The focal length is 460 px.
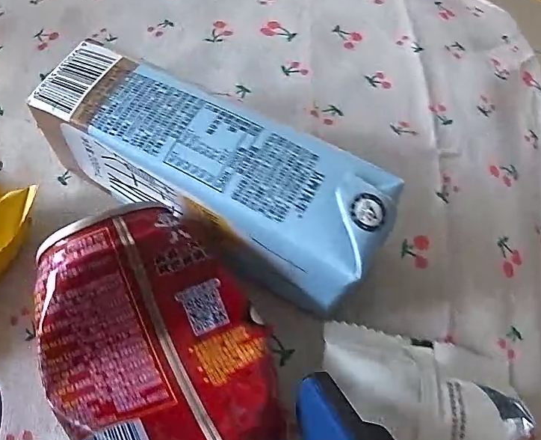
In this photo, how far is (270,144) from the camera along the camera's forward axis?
0.127 metres

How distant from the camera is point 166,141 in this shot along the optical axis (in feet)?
0.415

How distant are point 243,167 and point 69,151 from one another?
0.072 m

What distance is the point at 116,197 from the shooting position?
165 millimetres

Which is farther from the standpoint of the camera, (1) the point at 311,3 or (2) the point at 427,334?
(1) the point at 311,3

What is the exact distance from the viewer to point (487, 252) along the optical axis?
0.174 metres

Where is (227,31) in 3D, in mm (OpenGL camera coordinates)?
(-17, 94, -216)

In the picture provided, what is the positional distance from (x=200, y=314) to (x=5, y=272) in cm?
8.9

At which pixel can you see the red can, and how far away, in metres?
[155,361], 0.113 metres

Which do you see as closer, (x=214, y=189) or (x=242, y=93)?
(x=214, y=189)

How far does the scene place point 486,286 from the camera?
168 millimetres

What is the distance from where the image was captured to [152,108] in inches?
5.15

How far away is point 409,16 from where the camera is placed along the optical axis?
0.759 feet

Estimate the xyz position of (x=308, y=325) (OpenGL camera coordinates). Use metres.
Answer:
(0.014, -0.036, -0.156)

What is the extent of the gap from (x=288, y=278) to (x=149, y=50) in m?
0.137

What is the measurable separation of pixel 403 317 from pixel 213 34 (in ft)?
0.511

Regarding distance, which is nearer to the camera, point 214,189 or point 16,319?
point 214,189

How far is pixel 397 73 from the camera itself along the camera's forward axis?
21.0cm
